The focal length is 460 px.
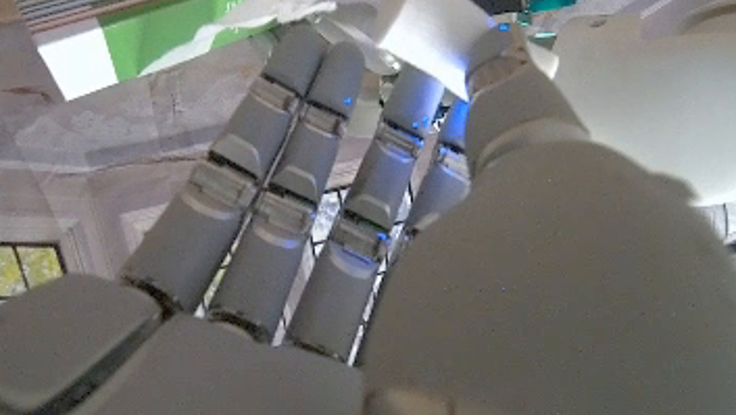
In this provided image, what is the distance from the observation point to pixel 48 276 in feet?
1.980

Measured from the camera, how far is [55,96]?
23.43 inches

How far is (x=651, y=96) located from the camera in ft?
0.702

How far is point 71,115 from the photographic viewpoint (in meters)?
0.601

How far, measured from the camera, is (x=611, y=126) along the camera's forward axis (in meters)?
0.225

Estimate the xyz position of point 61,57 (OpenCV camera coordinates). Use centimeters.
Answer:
(-18.0, -8.1, 26.6)

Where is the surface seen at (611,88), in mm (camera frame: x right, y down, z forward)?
(110, -49, 224)

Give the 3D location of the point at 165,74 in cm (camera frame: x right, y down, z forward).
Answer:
(-28.0, -16.8, 63.3)

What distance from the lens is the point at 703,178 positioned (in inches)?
8.32

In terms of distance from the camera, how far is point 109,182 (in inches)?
24.23

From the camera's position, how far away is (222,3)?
30.0cm

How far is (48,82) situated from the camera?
0.593m

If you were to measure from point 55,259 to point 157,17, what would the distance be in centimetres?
47.4
